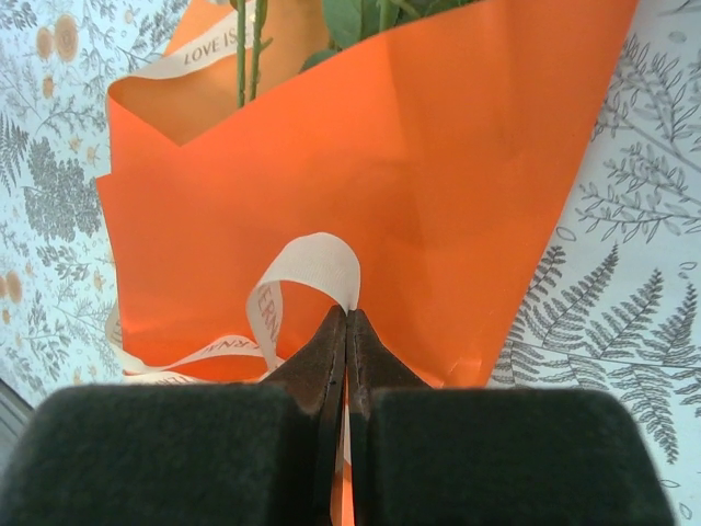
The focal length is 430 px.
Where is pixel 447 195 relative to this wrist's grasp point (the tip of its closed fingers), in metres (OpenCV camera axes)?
(0.041, -0.047, 0.031)

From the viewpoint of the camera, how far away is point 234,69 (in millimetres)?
279

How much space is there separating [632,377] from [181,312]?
0.256m

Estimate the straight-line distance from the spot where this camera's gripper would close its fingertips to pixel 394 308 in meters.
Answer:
0.058

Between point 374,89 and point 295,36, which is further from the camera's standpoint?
point 295,36

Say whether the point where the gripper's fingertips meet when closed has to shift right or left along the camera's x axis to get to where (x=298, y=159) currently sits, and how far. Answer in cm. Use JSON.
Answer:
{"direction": "left", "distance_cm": 2.3}

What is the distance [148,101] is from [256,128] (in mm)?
137

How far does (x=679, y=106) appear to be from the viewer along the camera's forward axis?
16.6cm

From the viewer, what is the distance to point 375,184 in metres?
0.187

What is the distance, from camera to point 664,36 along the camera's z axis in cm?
16.5

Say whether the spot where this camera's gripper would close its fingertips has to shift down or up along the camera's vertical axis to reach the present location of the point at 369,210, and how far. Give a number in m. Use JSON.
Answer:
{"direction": "up", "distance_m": 0.042}

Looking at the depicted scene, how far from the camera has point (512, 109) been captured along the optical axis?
0.162m

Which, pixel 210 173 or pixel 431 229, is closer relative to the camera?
pixel 431 229

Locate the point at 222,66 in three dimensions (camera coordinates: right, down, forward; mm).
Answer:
(-86, -129, 284)

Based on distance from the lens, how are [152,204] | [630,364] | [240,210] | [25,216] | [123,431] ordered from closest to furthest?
[123,431] → [630,364] → [240,210] → [152,204] → [25,216]

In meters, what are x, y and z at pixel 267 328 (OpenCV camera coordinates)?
(-0.039, 0.031, 0.199)

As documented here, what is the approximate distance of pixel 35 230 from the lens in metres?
0.466

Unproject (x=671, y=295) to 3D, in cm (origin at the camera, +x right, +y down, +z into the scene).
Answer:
(13.1, 1.4, 17.5)

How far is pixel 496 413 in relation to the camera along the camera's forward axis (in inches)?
1.31

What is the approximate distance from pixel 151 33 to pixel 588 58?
30.5 centimetres

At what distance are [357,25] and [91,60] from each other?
0.302m

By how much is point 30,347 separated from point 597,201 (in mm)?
608

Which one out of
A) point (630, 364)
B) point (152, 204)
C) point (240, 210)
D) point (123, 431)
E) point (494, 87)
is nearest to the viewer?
point (123, 431)

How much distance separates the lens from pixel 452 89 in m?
0.160

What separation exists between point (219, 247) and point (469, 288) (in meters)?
0.145

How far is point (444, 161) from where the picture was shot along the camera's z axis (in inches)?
6.86

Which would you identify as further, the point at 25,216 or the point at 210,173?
the point at 25,216
